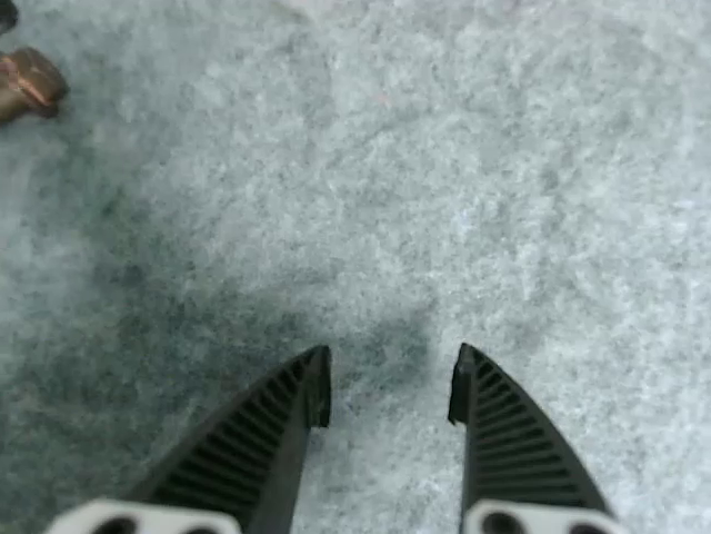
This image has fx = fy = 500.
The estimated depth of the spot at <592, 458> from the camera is 13.2 cm.
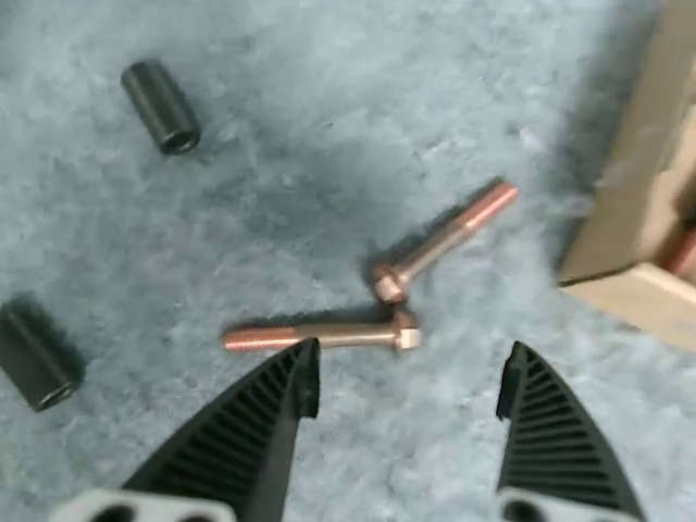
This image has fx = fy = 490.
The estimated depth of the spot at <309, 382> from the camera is 11.6 cm.
